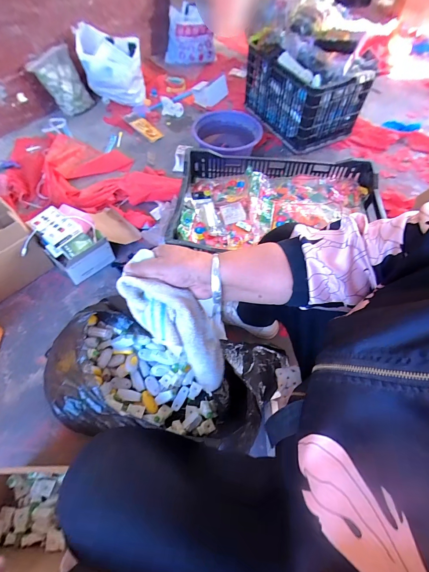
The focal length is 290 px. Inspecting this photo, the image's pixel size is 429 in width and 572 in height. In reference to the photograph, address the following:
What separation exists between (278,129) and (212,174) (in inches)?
22.41

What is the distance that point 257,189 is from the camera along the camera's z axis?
90.8 centimetres

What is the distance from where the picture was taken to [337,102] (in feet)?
3.759

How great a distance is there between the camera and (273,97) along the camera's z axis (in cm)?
127.4

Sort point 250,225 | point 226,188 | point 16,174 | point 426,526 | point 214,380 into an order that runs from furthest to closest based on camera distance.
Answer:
1. point 16,174
2. point 226,188
3. point 250,225
4. point 214,380
5. point 426,526

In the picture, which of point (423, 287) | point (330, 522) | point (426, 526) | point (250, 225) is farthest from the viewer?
point (250, 225)

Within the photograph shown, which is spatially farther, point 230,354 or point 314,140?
point 314,140

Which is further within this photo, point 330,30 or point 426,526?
point 330,30

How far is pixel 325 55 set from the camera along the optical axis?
1059 millimetres

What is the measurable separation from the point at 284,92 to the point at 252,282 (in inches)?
48.17

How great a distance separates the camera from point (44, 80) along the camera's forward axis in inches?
54.56

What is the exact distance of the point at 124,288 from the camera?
35.5 centimetres

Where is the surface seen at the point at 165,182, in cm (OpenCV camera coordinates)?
(-20.2, -42.3, 117.0)

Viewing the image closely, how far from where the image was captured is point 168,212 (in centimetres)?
106.7

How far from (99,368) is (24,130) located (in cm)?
140.3

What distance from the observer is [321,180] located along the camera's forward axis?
92.5 cm

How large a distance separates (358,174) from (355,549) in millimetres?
981

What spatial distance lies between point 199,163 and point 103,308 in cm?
58.0

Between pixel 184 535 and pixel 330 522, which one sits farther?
pixel 184 535

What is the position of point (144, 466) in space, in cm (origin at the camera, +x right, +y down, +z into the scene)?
(-7.3, 18.8, 29.8)

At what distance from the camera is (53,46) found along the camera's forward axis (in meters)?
1.398

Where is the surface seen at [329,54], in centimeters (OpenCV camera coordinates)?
(42.2, -85.2, 105.3)

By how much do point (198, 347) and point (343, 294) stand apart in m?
0.193
